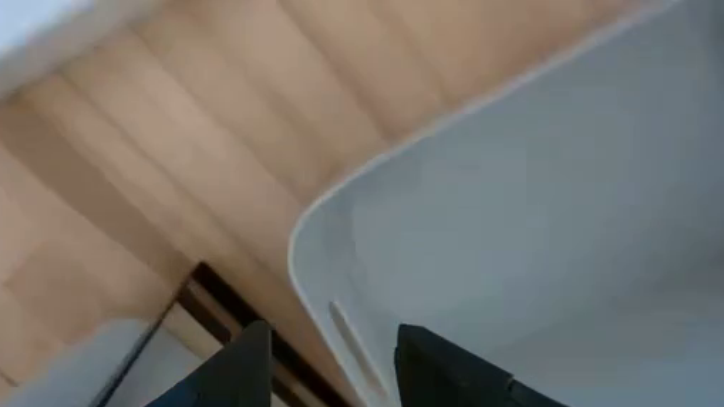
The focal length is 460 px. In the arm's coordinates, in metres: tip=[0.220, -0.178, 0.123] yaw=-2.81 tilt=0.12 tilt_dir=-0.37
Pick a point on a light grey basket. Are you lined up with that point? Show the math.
Light grey basket: pixel (544, 234)
Spot straight below the gripper: (340, 224)
Error right in the image ≈ 0.102 m
Error up in the image ≈ -0.004 m
Image right, in the arm's axes = (cos(yaw), sin(yaw)) = (cos(-2.81), sin(-2.81)) = (-0.946, -0.326)
Image up, in the arm's axes = (-sin(yaw), cos(yaw)) = (0.326, -0.946)
Move = error right × image right + error up × image up = 0.102 × (-0.946, -0.326) + (-0.004) × (0.326, -0.946) = (-0.098, -0.029) m
Goal = tip + move = (0.220, -0.178) + (-0.098, -0.029) = (0.122, -0.207) m
Distance to move = √((-0.098)² + (-0.029)²) = 0.102 m
Lined up (within 0.02 m)? 0.102 ≥ 0.02, so no
